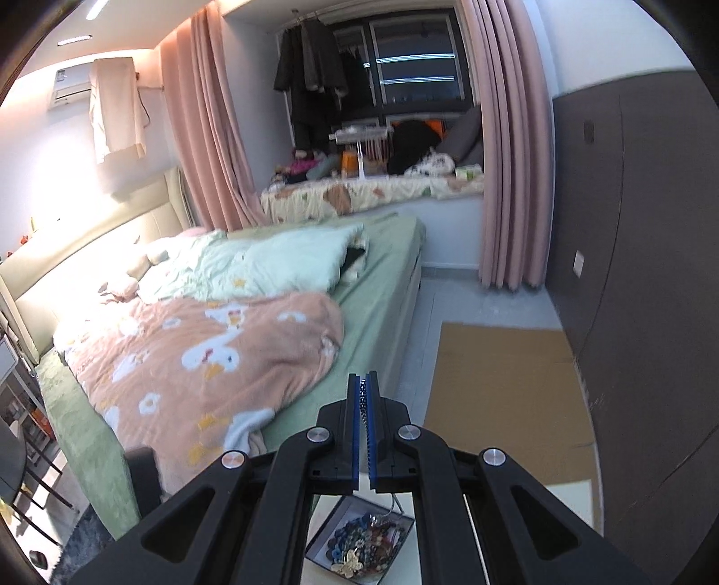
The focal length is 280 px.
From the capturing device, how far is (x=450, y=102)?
1.800 m

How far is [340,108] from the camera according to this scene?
2009 mm

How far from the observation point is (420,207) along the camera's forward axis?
1555 mm

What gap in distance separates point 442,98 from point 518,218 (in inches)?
59.68

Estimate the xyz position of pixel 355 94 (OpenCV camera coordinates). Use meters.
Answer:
(-0.037, -1.977, 2.000)

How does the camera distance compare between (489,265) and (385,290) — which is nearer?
(385,290)

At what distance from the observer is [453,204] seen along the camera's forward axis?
1.482 m

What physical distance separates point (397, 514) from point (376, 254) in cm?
94.8

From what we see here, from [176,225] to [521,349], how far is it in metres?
2.647

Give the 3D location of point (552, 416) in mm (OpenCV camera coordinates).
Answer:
(736, 414, 809)

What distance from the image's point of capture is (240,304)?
844mm

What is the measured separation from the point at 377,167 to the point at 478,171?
0.863 metres

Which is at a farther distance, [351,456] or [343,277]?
[343,277]

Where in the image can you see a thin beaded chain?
(362, 407)

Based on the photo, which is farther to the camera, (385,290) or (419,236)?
(419,236)

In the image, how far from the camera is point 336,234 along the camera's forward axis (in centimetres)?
100.5

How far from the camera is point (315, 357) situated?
2.031 feet

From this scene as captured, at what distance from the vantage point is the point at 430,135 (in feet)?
5.649
